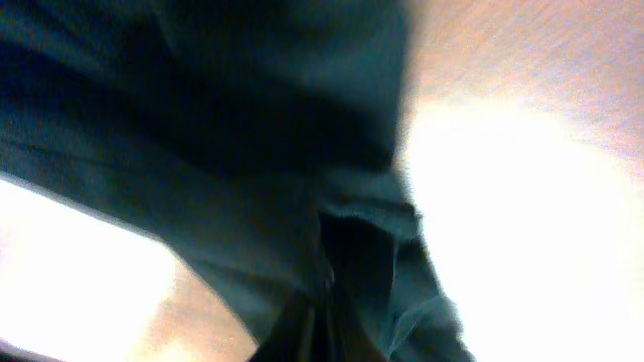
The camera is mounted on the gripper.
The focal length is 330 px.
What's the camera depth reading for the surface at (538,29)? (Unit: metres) approximately 0.137 m
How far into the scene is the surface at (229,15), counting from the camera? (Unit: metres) approximately 0.141 m
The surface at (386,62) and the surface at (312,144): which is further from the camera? the surface at (312,144)
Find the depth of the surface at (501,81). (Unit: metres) approximately 0.148 m
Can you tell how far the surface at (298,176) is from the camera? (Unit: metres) approximately 0.185 m
